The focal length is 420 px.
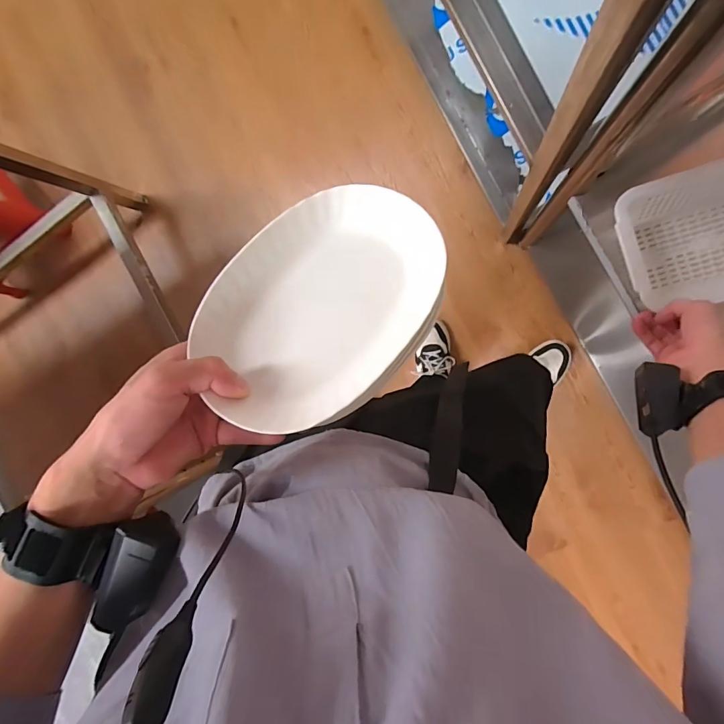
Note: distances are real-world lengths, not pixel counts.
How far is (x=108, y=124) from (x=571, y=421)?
174.3cm

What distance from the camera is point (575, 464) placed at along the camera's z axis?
116.8 cm

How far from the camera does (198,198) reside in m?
1.35

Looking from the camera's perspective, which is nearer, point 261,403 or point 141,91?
point 261,403

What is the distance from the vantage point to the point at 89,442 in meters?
0.24

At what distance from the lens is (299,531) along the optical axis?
0.26 meters

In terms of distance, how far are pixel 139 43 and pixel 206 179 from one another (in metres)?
0.47

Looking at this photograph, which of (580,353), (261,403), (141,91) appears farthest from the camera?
(141,91)

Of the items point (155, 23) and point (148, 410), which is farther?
point (155, 23)

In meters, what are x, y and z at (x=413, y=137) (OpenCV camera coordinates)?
(0.143, -0.620, 1.156)

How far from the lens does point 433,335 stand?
113.9 cm

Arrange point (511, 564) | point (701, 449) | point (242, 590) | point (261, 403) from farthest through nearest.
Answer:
point (701, 449) > point (261, 403) > point (511, 564) > point (242, 590)

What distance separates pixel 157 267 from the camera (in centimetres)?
145.8

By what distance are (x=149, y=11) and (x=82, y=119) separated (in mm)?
407

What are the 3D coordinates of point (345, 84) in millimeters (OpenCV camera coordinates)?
(-47, -789, 1190)

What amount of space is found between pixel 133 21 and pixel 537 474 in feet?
5.60

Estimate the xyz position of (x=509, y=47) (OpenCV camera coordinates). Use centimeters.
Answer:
(19.9, -42.6, 56.8)

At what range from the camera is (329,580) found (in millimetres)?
231

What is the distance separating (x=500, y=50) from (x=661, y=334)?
433 millimetres

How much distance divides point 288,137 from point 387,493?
1235mm

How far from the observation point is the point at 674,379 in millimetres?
394

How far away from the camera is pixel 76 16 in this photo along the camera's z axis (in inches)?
51.73
